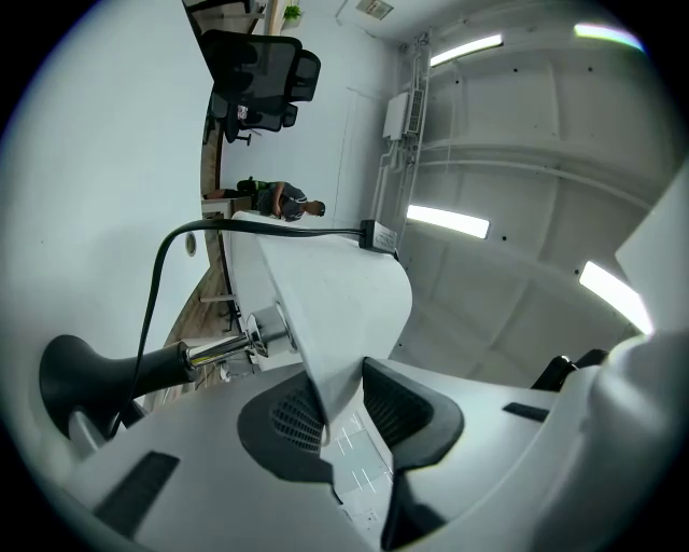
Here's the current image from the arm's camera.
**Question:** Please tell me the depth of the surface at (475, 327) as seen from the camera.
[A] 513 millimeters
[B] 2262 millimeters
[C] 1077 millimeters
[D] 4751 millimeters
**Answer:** B

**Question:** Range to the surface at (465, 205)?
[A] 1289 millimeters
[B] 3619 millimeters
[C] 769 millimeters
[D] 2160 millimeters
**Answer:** D

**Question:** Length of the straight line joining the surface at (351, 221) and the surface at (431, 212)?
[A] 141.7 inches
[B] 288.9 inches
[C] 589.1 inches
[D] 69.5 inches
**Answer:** D

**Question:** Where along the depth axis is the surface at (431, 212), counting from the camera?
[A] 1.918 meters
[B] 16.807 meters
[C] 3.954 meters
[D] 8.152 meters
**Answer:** A

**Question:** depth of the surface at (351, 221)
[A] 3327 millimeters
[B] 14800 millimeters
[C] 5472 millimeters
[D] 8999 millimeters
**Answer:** A

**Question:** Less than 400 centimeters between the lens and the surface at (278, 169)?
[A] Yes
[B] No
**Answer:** A

